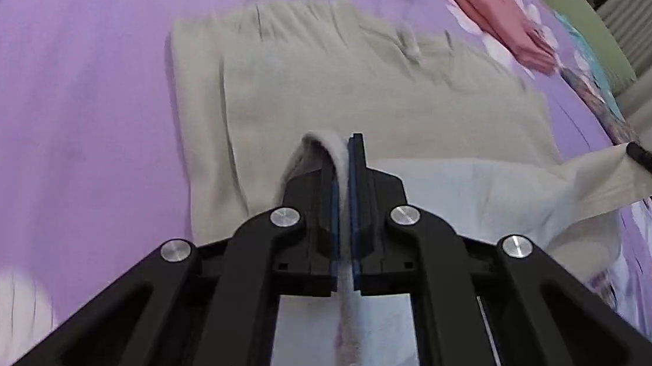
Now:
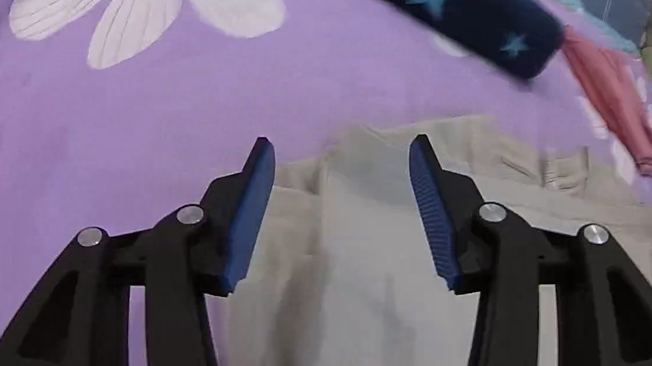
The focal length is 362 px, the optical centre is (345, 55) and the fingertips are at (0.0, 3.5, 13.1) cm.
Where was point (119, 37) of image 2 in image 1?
out of view
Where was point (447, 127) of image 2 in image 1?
[316, 7]
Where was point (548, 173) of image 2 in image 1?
[407, 39]
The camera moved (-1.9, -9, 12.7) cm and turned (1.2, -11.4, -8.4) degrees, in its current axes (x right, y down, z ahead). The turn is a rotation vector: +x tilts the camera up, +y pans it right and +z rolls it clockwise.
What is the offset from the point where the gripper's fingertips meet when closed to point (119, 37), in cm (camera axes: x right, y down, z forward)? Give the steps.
In image 1: out of view, so can't triangulate
Estimated depth ≈ 18.9 cm
Right of the camera ≈ -13.8 cm
Down from the camera ≈ -1.1 cm
From the fingertips = (right, down, depth) - fingertips = (-13.8, -1.1, 18.9) - (0.0, 3.5, 13.1) = (-13.8, -4.6, 5.8) cm
Would the fingertips close on that exact spot? no
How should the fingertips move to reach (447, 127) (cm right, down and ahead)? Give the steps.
In image 1: (316, 7)
Lens distortion: small
With the camera's turn undone = (316, 7) rotated by (-1.2, 11.4, 8.4) degrees = (395, 16)
Shift in y = 16 - 127 = -111 px
Pixels from centre = 16 - 55 = -39 px
Depth = (focal length · move down - pixels from centre · move ahead) / shift = (362 · (-9) - (-39) · 12.7) / (-111) = (-3258 - (-495.3)) / (-111) = -2762.7 / (-111) = 24.9 cm
Right of the camera ≈ 7.3 cm
Down from the camera ≈ 5.2 cm
From the fingertips = (right, down, depth) - fingertips = (7.3, 5.2, 24.9) - (0.0, 3.5, 13.1) = (7.3, 1.7, 11.8) cm
Would the fingertips close on that exact spot? no
